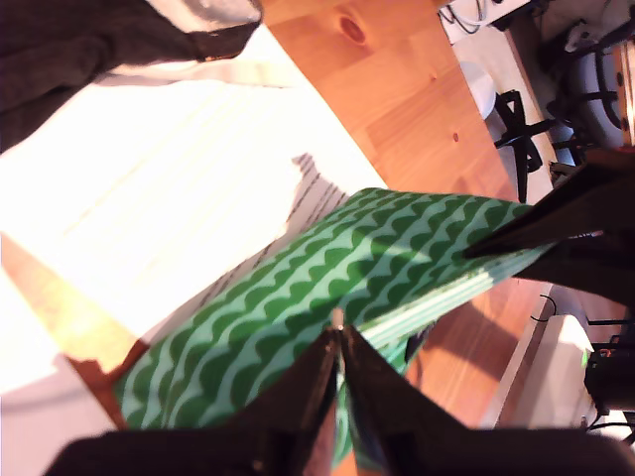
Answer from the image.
The estimated depth of the point at [319, 64] from the camera is 0.341m.
The distance from the camera to the point at [521, 358] comes out to 0.469m.
Between the point at [62, 351] and the point at [467, 347], the one lying at greater depth is the point at [467, 347].
